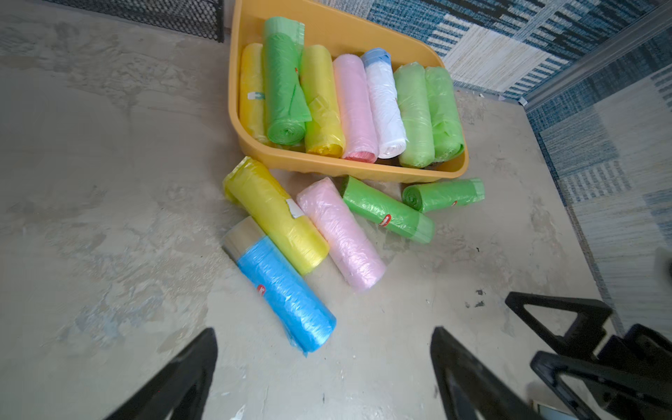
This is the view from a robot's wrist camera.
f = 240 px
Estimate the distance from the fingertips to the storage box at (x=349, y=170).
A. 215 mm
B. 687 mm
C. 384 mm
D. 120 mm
A. 215 mm
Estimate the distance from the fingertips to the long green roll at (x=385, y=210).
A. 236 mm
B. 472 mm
A. 236 mm
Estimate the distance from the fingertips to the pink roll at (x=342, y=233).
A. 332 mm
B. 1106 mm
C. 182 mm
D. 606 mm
C. 182 mm
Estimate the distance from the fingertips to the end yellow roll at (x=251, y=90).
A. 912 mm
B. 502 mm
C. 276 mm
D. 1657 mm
C. 276 mm
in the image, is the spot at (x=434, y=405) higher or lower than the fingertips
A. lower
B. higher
A. lower
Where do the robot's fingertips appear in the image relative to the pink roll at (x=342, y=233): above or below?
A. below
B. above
A. below
